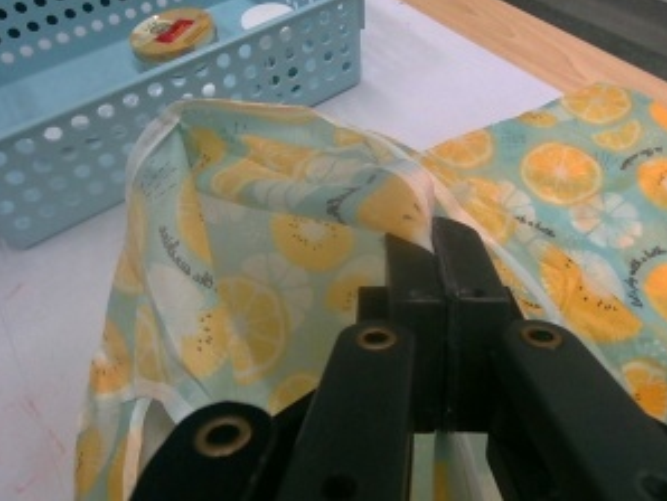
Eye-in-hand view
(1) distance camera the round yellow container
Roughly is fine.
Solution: approximately 40cm
